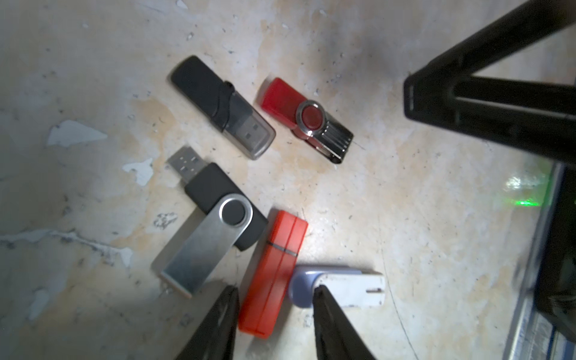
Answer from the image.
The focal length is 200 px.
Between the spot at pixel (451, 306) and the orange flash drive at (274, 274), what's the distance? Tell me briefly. Just about 5.4 inches.
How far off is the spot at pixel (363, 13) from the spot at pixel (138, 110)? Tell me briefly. Close to 5.8 inches.
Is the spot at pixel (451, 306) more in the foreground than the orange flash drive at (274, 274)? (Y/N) N
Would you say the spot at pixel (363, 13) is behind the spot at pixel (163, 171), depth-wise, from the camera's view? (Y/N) Y
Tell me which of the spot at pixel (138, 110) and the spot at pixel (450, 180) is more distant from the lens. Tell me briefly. That would be the spot at pixel (450, 180).
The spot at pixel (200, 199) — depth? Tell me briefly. It's about 3.5 inches away.
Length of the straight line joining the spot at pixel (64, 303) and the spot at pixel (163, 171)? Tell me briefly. 2.3 inches or so.
